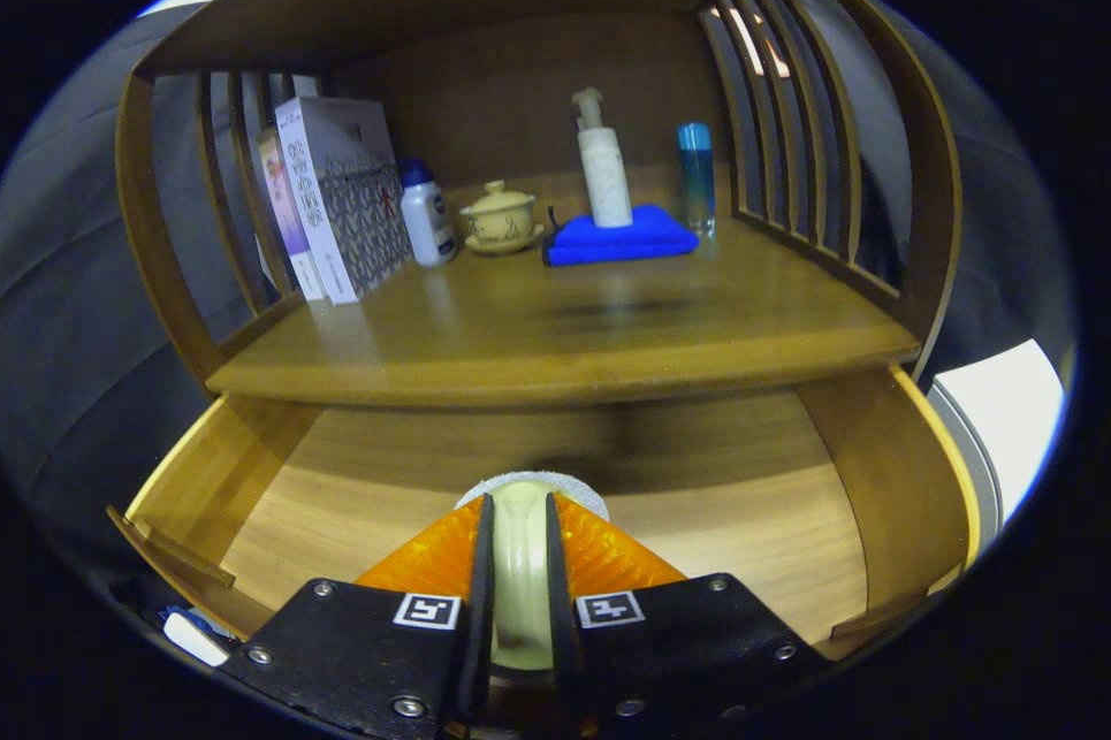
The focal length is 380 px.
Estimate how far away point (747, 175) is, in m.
0.348
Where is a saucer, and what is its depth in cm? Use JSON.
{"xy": [503, 245], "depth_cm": 37.7}
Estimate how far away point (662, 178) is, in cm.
41.2
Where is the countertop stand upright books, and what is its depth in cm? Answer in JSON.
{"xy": [337, 200], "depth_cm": 31.0}
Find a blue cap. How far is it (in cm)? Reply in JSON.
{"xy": [413, 174], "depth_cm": 34.4}
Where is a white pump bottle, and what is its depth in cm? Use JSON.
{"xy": [605, 163], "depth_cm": 34.2}
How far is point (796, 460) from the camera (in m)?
0.203
